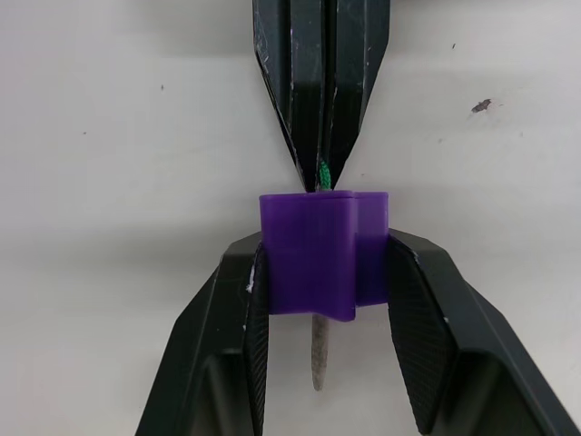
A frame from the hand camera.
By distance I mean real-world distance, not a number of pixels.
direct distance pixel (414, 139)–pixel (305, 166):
4 cm
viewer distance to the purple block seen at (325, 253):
8 cm
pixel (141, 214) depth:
10 cm
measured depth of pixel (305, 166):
9 cm
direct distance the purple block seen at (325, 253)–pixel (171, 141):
6 cm
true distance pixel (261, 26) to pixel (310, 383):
9 cm
